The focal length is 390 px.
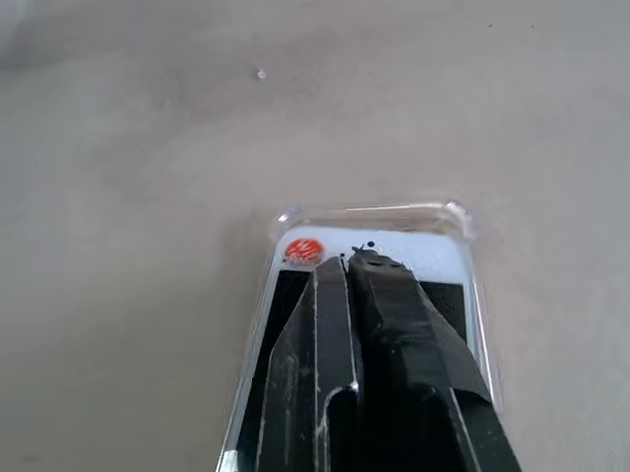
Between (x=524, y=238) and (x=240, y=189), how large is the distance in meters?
0.092

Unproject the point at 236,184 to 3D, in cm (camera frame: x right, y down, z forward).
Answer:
(-2.6, -1.8, 13.9)

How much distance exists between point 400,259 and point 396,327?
50 millimetres

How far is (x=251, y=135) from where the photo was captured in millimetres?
150

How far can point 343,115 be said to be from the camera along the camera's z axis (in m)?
0.149

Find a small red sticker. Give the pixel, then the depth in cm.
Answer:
(302,250), 11.5 cm

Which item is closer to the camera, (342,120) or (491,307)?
(491,307)

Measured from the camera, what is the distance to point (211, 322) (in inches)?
4.35

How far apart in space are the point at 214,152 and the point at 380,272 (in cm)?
9.3

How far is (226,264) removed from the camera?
12.1 cm

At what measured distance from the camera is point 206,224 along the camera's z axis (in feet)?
0.428

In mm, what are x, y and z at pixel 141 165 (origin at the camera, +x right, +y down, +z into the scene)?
(-65, -27, 148)

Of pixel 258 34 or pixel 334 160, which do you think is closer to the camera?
pixel 334 160

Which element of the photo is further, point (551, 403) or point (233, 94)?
point (233, 94)

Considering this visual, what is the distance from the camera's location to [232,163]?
0.472 ft

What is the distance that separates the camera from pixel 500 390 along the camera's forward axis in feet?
0.301

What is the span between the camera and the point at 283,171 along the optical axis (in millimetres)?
139

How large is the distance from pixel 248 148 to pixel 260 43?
6.3 cm
